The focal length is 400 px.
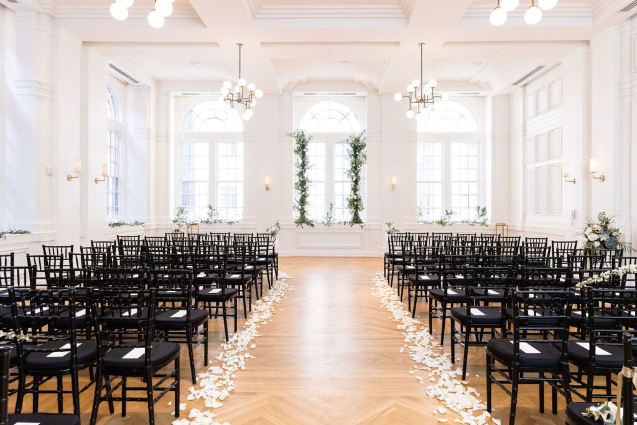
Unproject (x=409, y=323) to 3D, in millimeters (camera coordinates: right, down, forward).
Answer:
(1172, 1425, 5137)

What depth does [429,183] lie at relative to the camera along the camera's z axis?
1296 cm

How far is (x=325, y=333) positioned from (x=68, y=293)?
9.23 ft

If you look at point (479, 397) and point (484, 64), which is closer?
point (479, 397)

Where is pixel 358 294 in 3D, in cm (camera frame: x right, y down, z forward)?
(68, 141, 684)

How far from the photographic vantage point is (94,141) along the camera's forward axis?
8859 mm

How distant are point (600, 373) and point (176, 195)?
12.3 meters

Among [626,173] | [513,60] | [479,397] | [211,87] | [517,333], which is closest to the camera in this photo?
[517,333]

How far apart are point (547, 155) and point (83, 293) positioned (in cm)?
1061

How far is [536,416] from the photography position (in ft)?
9.41

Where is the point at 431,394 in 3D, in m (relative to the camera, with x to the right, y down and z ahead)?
(0.89, 1.44, 3.16)

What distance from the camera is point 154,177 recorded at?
1230 centimetres

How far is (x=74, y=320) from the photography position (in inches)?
104

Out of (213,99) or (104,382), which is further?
(213,99)

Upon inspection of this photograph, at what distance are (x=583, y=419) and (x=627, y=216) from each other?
697 cm

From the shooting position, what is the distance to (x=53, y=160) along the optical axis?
760 cm

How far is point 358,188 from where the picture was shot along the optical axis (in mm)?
12375

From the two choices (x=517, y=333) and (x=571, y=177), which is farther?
(x=571, y=177)

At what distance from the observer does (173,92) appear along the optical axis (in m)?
12.5

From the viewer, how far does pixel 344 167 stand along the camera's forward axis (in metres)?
12.8

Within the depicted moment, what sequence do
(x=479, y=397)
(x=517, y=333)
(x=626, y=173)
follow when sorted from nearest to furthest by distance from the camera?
(x=517, y=333)
(x=479, y=397)
(x=626, y=173)

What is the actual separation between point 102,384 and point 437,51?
8434mm

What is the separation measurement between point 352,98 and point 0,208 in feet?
31.1
